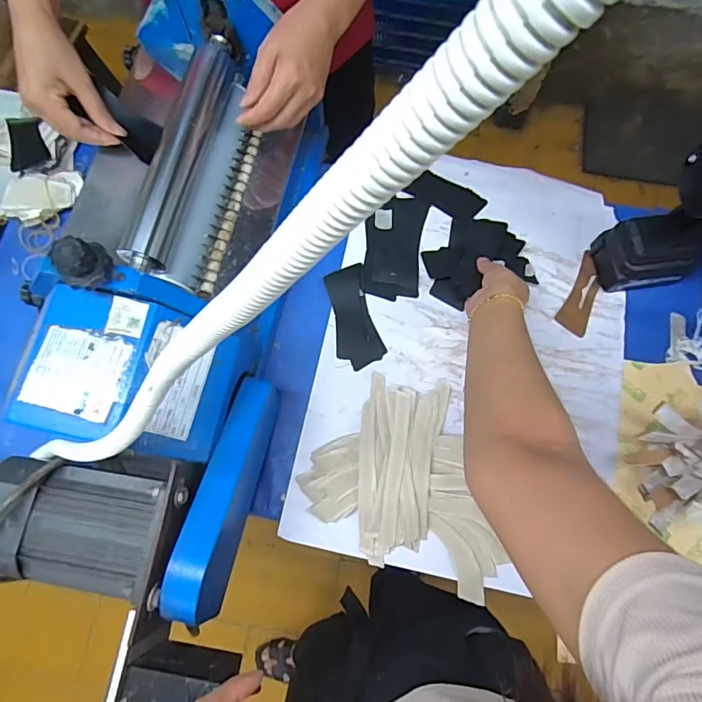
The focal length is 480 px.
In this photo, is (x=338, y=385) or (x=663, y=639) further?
(x=338, y=385)

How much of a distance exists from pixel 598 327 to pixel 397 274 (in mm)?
274

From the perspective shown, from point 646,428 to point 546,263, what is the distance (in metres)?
0.248

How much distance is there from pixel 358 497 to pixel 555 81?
5.208 feet

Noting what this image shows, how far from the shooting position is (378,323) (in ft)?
2.131

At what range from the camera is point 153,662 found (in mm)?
414

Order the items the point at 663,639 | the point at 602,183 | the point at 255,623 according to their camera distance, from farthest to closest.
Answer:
1. the point at 602,183
2. the point at 255,623
3. the point at 663,639

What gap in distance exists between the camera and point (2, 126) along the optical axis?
0.700 meters

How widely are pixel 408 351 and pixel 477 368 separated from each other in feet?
0.707

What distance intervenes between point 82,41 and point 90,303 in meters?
0.867

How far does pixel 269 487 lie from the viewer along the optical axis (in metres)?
0.600

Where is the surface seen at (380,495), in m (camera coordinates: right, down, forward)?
(0.035, 0.172, 0.571)

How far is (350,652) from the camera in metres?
0.473

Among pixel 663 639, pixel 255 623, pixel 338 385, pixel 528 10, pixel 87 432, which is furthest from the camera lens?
pixel 255 623

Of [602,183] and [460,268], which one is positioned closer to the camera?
[460,268]

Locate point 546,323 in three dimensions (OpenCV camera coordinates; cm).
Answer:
(26.3, -3.8, 64.8)

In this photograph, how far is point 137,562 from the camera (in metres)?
0.420

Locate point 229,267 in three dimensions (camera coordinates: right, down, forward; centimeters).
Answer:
(-14.1, -9.8, 55.9)

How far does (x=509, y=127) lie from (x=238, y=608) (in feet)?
5.269

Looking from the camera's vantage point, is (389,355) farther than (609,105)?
No

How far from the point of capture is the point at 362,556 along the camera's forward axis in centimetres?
57.4

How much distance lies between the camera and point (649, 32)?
1568 mm

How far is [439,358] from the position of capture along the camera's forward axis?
639 millimetres
